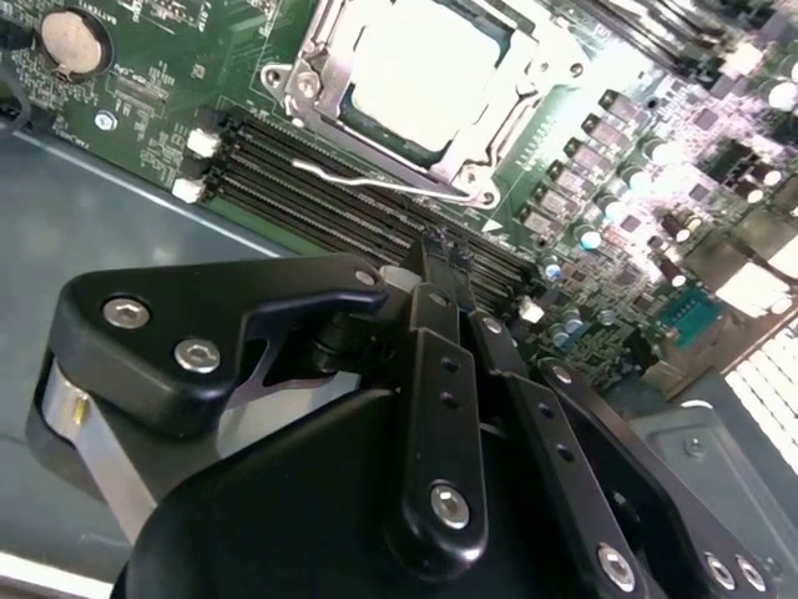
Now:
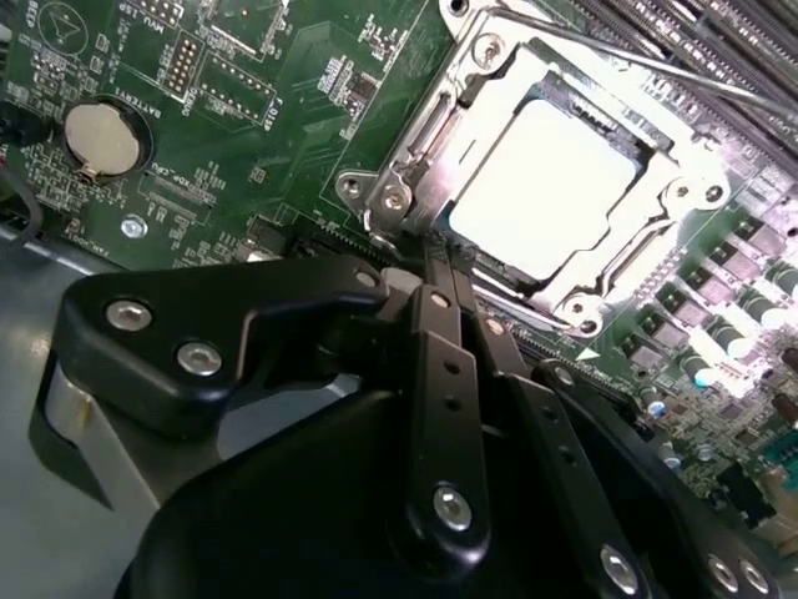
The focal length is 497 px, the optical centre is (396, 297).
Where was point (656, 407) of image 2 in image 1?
[552, 270]
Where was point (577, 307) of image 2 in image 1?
[471, 177]
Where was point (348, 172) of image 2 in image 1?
[270, 65]
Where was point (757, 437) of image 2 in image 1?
[652, 302]
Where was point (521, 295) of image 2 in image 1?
[424, 169]
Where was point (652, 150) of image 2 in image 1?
[512, 29]
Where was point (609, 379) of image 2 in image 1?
[513, 249]
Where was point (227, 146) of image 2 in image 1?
[171, 47]
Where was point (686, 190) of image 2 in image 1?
[547, 65]
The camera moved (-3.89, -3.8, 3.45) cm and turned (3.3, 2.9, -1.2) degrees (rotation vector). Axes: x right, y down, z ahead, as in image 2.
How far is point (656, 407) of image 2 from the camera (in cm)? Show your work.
Match in image 1: (552, 270)
Lens distortion: small
Corrected for the turn = (552, 270) rotated by (-3.3, -2.9, 1.2) degrees = (525, 302)
Shift in x = 525 - 656 = -131 px
Pixels from centre = 525 - 396 = 129 px
Depth = (focal length × move right - pixels from centre × move ahead) / shift = (497 × (-3.89) - 129 × 3.45) / (-131) = (-1933.33 - 445.05) / (-131) = -2378.38 / (-131) = 18.2 cm
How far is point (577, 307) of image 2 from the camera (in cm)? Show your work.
Match in image 1: (471, 177)
Lens distortion: small
Corrected for the turn = (471, 177) rotated by (-3.3, -2.9, 1.2) degrees = (447, 209)
Shift in x = 447 - 577 = -130 px
Pixels from centre = 447 - 396 = 51 px
Depth = (focal length × move right - pixels from centre × move ahead) / shift = (497 × (-3.89) - 51 × 3.45) / (-130) = (-1933.33 - 175.95) / (-130) = -2109.28 / (-130) = 16.2 cm
